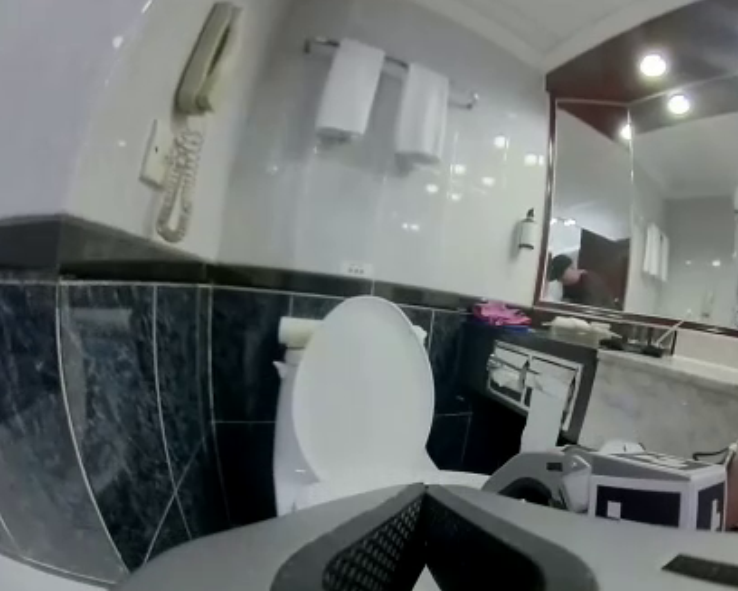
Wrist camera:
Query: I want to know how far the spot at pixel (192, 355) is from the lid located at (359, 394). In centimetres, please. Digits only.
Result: 41.9
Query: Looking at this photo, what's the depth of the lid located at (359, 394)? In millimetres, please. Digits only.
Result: 633
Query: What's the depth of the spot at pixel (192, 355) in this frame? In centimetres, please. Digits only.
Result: 62.4
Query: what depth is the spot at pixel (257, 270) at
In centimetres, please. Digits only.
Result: 79.6
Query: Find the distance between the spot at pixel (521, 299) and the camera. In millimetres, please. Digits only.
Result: 1023
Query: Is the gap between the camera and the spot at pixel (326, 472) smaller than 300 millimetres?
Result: No.
